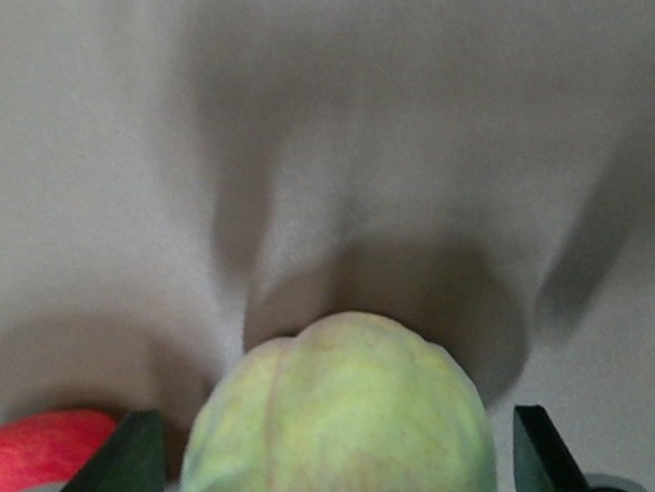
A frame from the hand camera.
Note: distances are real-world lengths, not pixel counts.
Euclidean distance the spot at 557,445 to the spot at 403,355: 3.9cm.
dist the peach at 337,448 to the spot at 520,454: 4.5cm.
